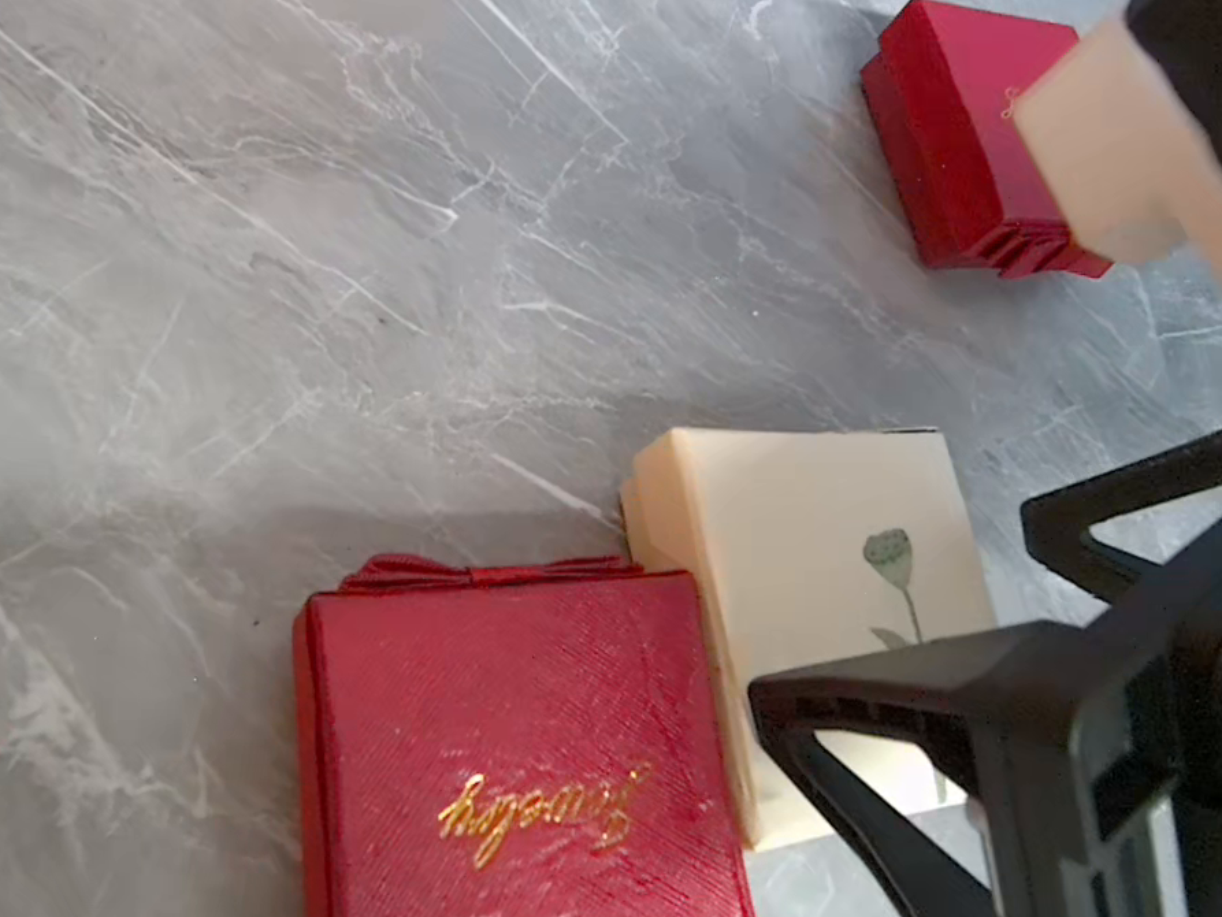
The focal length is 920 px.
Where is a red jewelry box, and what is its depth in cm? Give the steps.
Pixel: (526, 887)
Edges: (303, 862), (726, 785)
Span in the image = √((726 − 303)² + (862 − 785)²) = 430 px
True span ≈ 8.5 cm
Distance = focal length × true span ÷ span in the image = 920 × 8.5 ÷ 430 = 18.2 cm
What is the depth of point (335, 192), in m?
0.243
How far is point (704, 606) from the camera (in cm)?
20.8
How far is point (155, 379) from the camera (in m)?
0.209
